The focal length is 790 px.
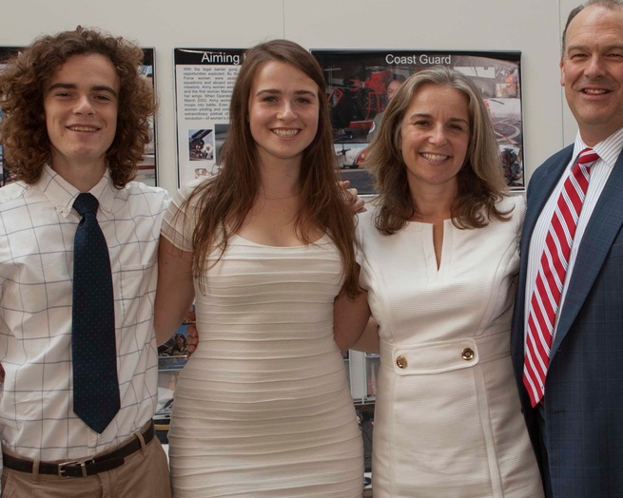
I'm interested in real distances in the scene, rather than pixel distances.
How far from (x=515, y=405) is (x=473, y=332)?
202mm

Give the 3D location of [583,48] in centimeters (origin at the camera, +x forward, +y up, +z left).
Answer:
(169, 43, -58)

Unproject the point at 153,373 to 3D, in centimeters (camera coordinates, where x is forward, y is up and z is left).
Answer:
(175, -27, 35)

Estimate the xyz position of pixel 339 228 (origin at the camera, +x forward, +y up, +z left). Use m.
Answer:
(1.90, 0.05, -0.07)

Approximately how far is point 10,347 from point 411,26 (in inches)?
91.9

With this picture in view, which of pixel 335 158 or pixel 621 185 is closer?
pixel 621 185

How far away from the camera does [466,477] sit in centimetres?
173

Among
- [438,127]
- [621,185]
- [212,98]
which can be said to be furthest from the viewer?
[212,98]

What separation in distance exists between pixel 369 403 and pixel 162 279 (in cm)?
88

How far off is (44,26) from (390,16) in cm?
137

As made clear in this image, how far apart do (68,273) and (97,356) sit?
176 mm

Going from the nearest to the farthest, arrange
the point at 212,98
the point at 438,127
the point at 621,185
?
1. the point at 621,185
2. the point at 438,127
3. the point at 212,98

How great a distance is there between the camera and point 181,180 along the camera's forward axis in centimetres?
322

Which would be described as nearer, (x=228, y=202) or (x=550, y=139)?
(x=228, y=202)

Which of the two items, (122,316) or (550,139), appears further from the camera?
(550,139)

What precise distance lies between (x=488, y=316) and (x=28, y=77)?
110 cm

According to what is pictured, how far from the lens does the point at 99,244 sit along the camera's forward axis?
163 cm

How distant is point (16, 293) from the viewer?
1575 mm

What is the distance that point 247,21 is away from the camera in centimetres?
326

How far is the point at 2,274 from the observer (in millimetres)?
1557

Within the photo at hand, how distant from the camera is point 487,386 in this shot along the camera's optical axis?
1768mm

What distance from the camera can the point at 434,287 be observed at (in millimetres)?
1798

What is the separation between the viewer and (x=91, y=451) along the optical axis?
5.23 feet
